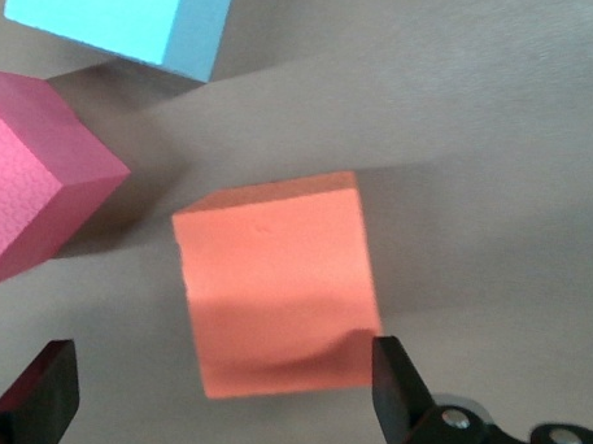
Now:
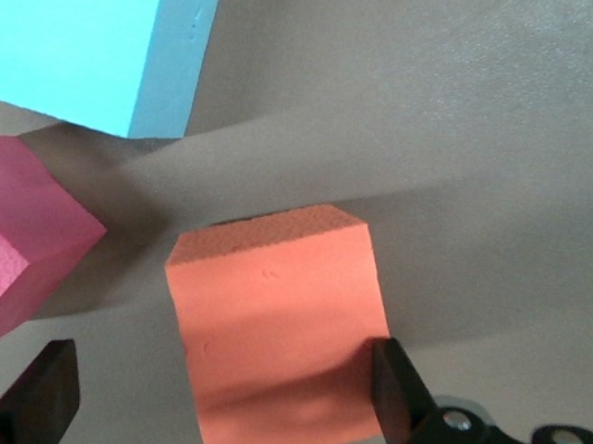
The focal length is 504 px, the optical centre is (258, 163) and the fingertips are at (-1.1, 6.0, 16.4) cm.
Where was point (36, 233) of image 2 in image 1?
[68, 162]
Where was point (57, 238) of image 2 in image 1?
[87, 169]
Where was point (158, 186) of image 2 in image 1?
[182, 129]
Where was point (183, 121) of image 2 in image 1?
[209, 65]
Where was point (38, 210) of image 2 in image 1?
[68, 144]
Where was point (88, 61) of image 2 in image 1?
out of view
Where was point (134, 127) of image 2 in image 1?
[168, 58]
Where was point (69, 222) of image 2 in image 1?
[97, 158]
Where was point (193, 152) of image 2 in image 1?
[217, 97]
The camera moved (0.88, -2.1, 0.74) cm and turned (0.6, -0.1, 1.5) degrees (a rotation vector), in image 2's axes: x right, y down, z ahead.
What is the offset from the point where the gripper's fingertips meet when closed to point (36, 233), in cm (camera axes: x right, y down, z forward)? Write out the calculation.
Same point in image 1: (68, 162)
Lens distortion: small
Without the rotation = (68, 162) rotated by (-0.6, 0.1, -1.5) degrees = (69, 172)
Shift in y = 172 - 233 = -61 px
Pixels from centre = 172 - 163 = 9 px
Depth = (focal length * move down - pixels from centre * move ahead) / shift = (504 * (-2.1) - 9 * 0.74) / (-61) = (-1058.4 - 6.66) / (-61) = -1065.06 / (-61) = 17.5 cm
Right of the camera = (x - centre x) * depth / focal length = (36 - 258) * 17.5 / 504 = -7.7 cm
Down from the camera = (y - centre y) * depth / focal length = (233 - 163) * 17.5 / 504 = 2.4 cm
Offset = (right, down, depth) - fingertips = (-7.7, 2.4, 17.5) - (-1.1, 6.0, 16.4) = (-6.6, -3.6, 1.1) cm
Between the fingers? no
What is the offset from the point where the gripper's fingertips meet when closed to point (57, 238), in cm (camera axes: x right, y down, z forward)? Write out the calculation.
Same point in image 1: (87, 169)
Lens distortion: small
Without the rotation = (87, 169) rotated by (-0.6, 0.1, -1.5) degrees = (88, 179)
Shift in y = 179 - 238 = -59 px
Pixels from centre = 179 - 163 = 16 px
Depth = (focal length * move down - pixels from centre * move ahead) / shift = (504 * (-2.1) - 16 * 0.74) / (-59) = (-1058.4 - 11.84) / (-59) = -1070.24 / (-59) = 18.1 cm
Right of the camera = (x - centre x) * depth / focal length = (57 - 258) * 18.1 / 504 = -7.2 cm
Down from the camera = (y - centre y) * depth / focal length = (238 - 163) * 18.1 / 504 = 2.7 cm
Offset = (right, down, depth) - fingertips = (-7.2, 2.7, 18.1) - (-1.1, 6.0, 16.4) = (-6.1, -3.3, 1.7) cm
Between the fingers? no
